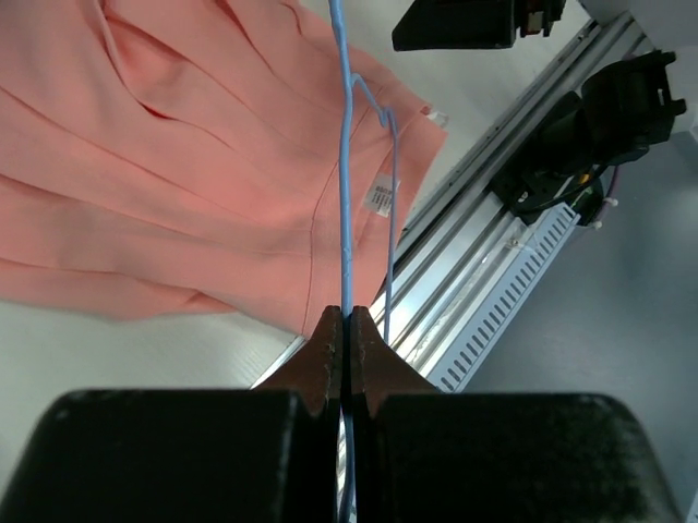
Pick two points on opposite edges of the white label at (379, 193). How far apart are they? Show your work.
Actual size: about 3.9 cm
Edges: (376, 212), (383, 174)
Size in the image = sqrt((383 - 376)^2 + (212 - 174)^2) = 39 px
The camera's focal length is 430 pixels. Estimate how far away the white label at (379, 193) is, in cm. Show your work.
Distance = focal length * actual size / size in the image = 430 * 3.9 / 39 = 43.0 cm
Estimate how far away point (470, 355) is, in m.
0.44
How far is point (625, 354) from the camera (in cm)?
51.0
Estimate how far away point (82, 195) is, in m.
0.30
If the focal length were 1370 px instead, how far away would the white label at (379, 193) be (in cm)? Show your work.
Distance = focal length * actual size / size in the image = 1370 * 3.9 / 39 = 137.0 cm
